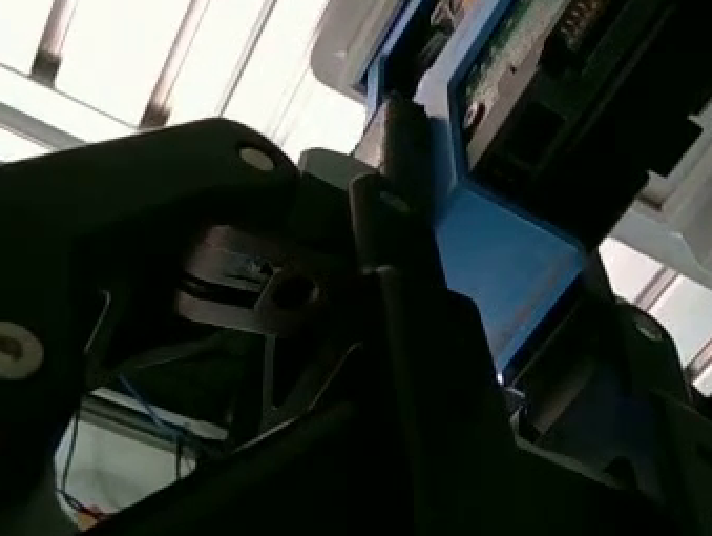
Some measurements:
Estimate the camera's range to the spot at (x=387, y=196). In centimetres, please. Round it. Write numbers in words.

Twelve centimetres.

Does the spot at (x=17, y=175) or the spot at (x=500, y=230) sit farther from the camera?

The spot at (x=500, y=230).

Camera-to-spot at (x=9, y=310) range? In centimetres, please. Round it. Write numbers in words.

Eight centimetres.

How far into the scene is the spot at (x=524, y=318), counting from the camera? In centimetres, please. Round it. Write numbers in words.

Thirteen centimetres.

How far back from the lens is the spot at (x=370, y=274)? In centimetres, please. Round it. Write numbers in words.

Ten centimetres.

